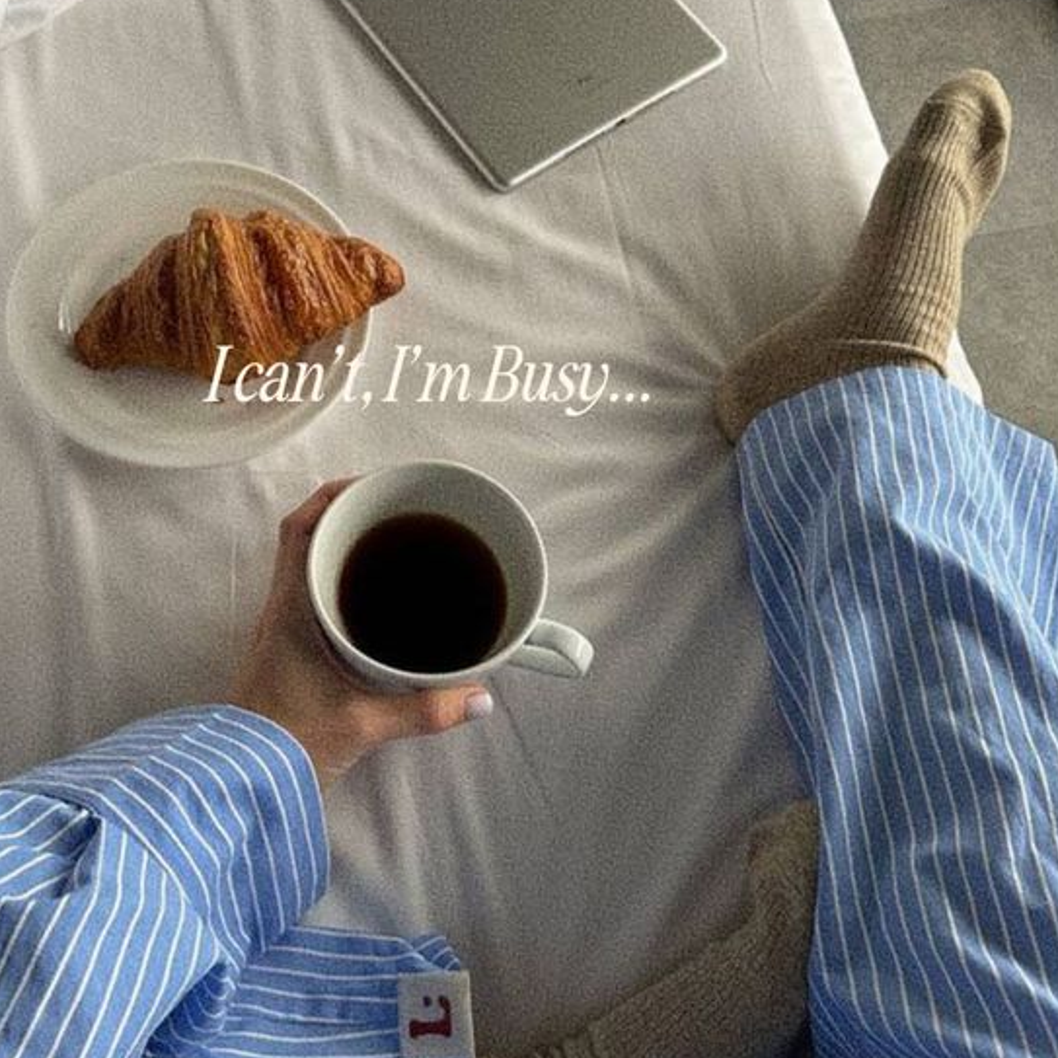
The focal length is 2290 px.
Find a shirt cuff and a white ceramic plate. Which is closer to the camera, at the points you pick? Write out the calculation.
Shirt cuff: at (211, 811), depth ≈ 101.0 cm
White ceramic plate: at (112, 256), depth ≈ 116.2 cm
Comparison: 101.0 < 116.2
Closer to the camera: shirt cuff
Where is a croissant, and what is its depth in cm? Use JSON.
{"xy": [234, 297], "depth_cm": 109.8}
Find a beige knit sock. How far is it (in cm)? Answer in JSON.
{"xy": [891, 262], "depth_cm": 119.3}
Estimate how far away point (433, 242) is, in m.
1.209
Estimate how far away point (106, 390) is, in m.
1.130
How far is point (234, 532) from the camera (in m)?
1.133
